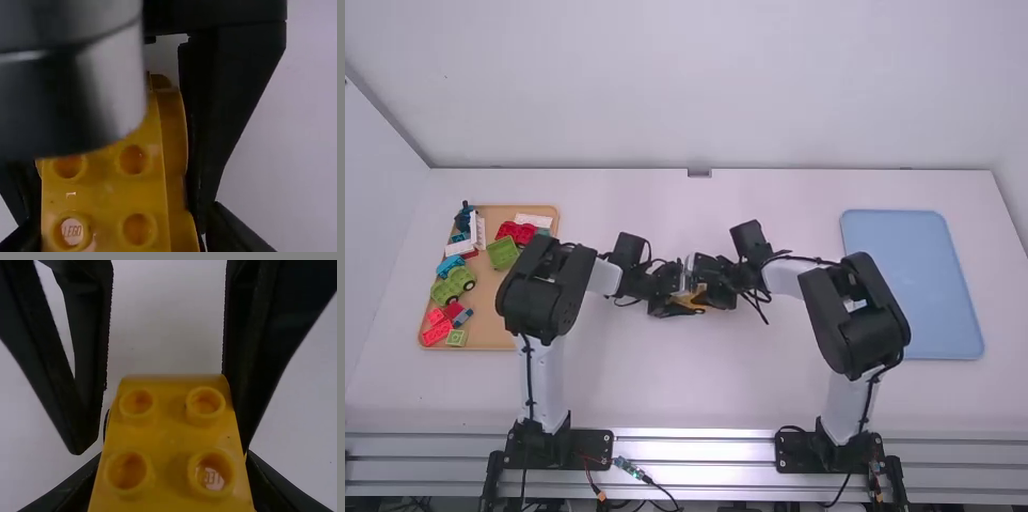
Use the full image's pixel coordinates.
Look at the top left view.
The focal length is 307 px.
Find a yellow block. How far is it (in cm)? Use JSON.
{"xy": [104, 190], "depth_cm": 8.6}
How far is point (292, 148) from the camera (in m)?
0.14
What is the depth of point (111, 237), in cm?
8.2
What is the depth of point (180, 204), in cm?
9.3
